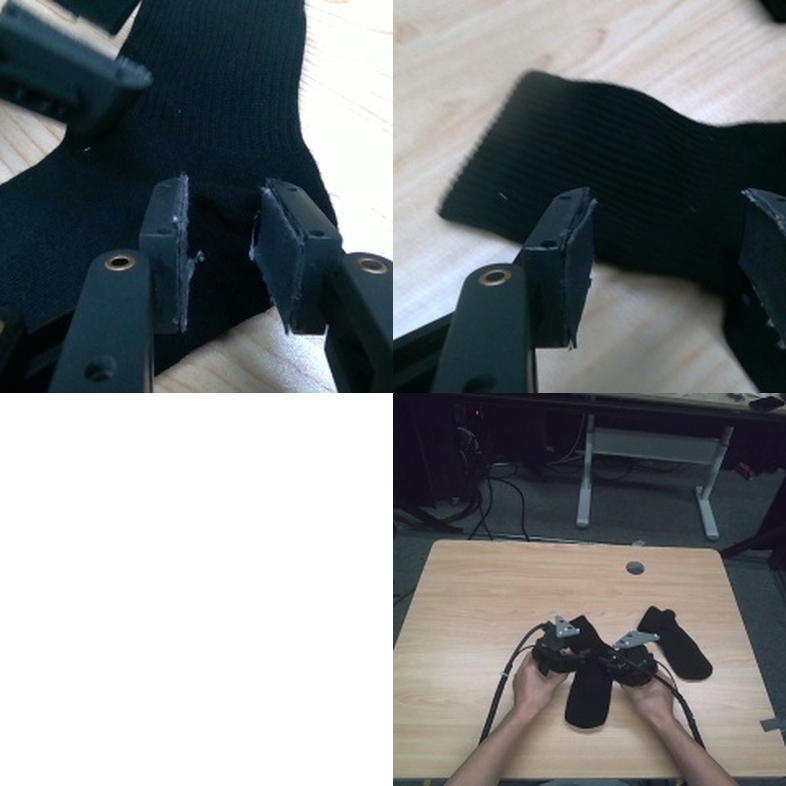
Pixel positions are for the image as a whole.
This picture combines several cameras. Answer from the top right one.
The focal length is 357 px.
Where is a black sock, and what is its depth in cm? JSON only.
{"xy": [647, 176], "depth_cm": 11.9}
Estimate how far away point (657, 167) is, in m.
0.121
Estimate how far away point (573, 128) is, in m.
0.130
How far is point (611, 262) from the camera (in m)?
0.120
